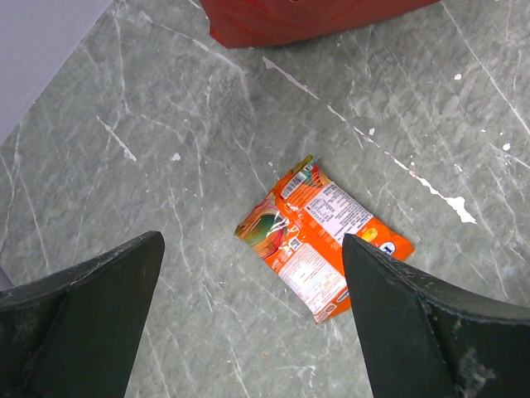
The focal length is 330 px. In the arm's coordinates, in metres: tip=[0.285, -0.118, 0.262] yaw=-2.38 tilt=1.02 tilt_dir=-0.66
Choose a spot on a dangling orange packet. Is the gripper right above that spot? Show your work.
Dangling orange packet: at (295, 230)
Where the gripper would land: (315, 243)
Offset right in the picture ≈ -0.023 m
Offset up in the picture ≈ 0.015 m
Picture right, in the arm's axes = (cos(yaw), sin(yaw)) = (cos(-2.38), sin(-2.38)) = (-0.724, -0.690)
Picture up, in the arm's axes = (-sin(yaw), cos(yaw)) = (0.690, -0.724)
Move = offset right × picture right + offset up × picture up = -0.023 × (-0.724, -0.690) + 0.015 × (0.690, -0.724) = (0.027, 0.005) m
Target = tip + move = (0.285, -0.118) + (0.027, 0.005) = (0.312, -0.113) m
Length of the move = √(0.027² + 0.005²) = 0.027 m
Lined up (within 0.02 m)? 0.027 ≥ 0.02, so no
